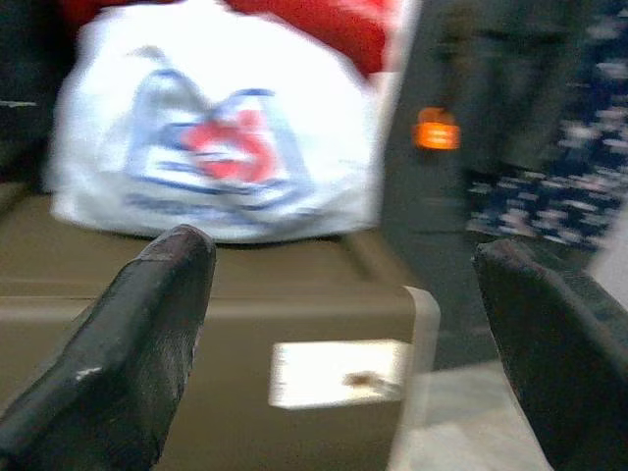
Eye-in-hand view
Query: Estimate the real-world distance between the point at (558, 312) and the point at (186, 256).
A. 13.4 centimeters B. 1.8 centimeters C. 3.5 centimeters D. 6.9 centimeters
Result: D
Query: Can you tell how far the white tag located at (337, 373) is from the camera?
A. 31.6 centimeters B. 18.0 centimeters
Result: A
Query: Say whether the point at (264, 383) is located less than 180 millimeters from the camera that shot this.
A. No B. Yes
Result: A
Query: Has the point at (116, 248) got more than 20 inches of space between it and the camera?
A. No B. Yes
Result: A
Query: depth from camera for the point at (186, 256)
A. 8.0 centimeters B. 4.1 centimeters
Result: A
